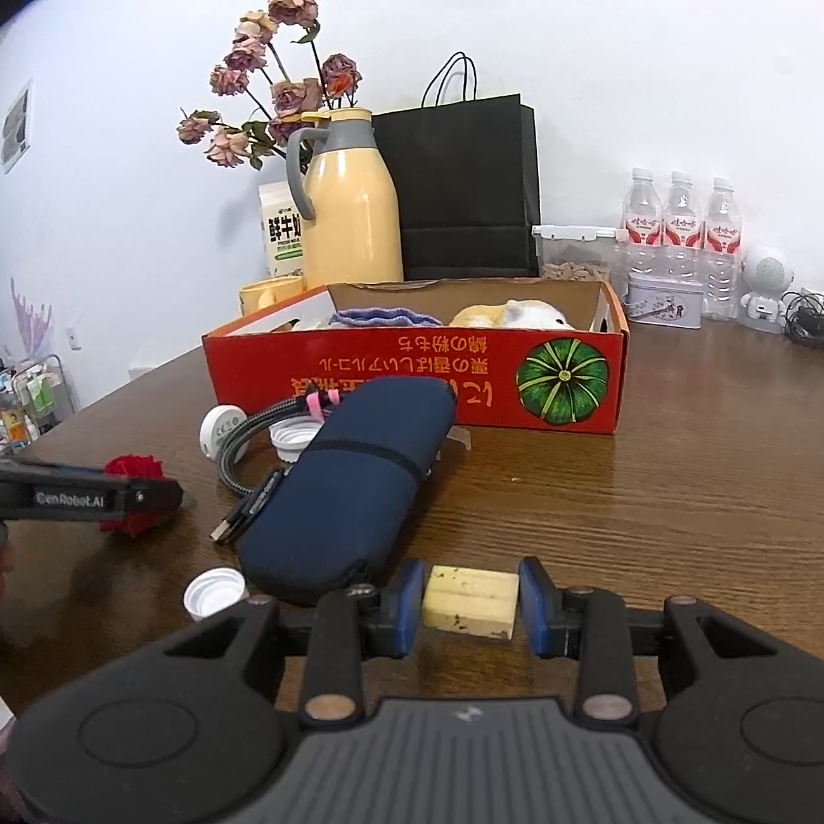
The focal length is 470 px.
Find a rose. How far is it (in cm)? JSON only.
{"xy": [341, 75], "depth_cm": 45.5}
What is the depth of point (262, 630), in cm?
7.6
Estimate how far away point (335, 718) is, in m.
0.054
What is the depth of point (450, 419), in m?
0.245
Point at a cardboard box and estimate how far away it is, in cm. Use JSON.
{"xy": [532, 379], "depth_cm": 29.8}
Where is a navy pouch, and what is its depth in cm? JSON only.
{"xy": [331, 521], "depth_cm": 18.6}
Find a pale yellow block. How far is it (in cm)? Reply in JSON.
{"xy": [471, 602], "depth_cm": 13.0}
